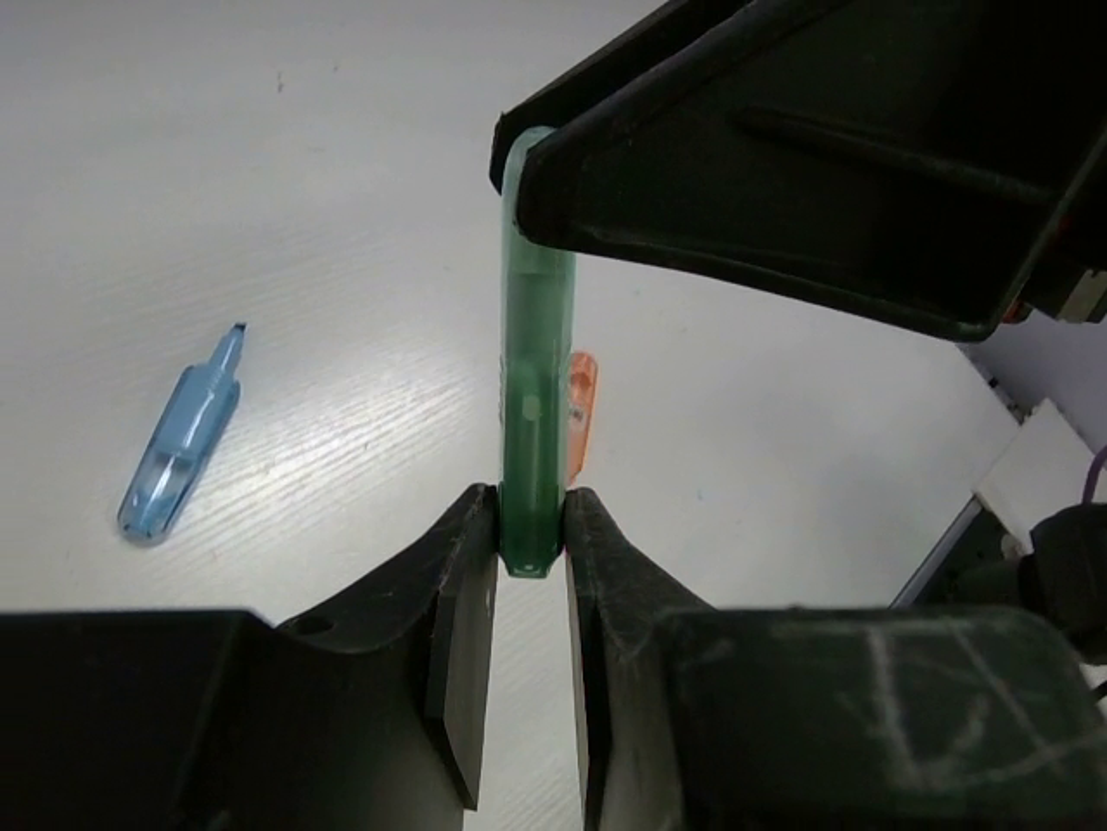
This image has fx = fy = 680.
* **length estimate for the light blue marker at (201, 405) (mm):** 114
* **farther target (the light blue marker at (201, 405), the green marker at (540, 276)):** light blue marker
